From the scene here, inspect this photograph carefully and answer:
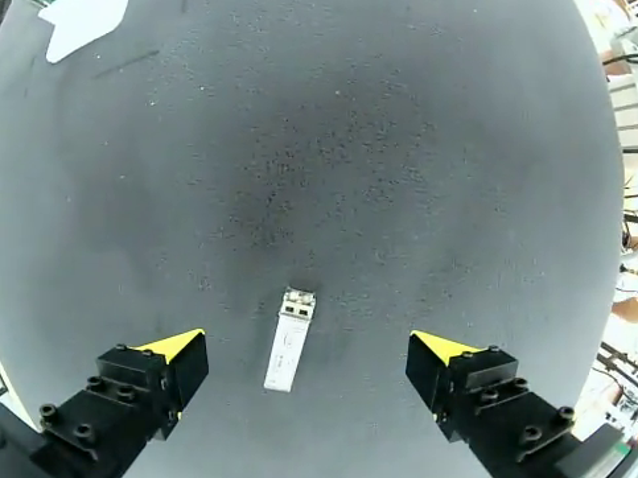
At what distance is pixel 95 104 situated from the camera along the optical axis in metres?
0.109

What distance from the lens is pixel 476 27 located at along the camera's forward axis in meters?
0.106

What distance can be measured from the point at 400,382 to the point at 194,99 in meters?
0.178

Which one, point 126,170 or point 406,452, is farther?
point 406,452

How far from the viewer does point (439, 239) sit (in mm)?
121

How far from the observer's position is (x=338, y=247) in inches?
4.78

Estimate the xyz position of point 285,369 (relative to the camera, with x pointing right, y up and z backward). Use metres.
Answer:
(-0.015, -0.063, -0.124)

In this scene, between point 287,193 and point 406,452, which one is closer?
point 287,193

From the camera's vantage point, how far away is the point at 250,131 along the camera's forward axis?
0.114 metres

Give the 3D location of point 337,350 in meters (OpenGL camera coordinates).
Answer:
(0.009, -0.054, -0.128)

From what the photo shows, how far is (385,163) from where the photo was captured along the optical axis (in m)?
0.117

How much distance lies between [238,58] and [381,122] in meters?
0.074

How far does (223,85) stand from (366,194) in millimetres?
84

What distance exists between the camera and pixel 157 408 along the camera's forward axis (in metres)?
0.060

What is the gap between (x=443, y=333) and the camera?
0.419 feet

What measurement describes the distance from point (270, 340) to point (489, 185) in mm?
132

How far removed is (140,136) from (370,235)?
12.3 centimetres

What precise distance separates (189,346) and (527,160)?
0.604 feet

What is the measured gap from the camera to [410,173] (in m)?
0.118

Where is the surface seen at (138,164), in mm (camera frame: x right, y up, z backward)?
(-91, 37, -115)
